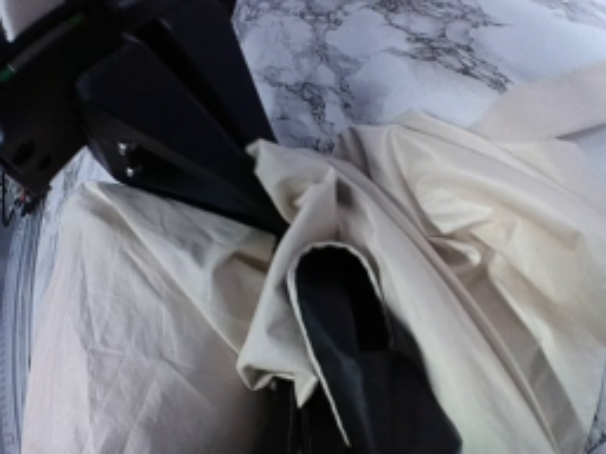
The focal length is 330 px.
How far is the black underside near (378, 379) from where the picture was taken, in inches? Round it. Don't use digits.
two inches
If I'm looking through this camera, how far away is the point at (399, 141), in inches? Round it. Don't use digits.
four inches
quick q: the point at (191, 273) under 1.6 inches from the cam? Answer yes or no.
no
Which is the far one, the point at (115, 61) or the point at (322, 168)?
the point at (322, 168)
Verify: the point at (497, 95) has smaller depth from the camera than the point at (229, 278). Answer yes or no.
no
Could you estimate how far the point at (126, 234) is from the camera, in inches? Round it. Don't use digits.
four inches
